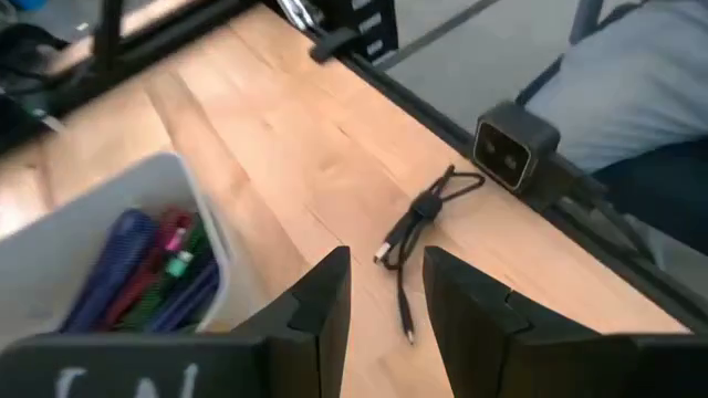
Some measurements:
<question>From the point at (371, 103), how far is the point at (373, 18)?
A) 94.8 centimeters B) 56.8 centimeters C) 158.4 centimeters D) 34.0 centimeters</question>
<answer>D</answer>
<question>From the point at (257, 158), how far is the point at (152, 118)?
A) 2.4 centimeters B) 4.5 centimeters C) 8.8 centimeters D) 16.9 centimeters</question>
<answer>D</answer>
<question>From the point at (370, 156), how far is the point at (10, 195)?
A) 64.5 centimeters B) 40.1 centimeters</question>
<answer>B</answer>
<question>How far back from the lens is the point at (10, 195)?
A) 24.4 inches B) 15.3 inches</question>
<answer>B</answer>
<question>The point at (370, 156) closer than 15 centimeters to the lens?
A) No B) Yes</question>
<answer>A</answer>
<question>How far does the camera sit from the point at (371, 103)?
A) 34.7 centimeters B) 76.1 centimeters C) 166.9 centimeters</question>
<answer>A</answer>
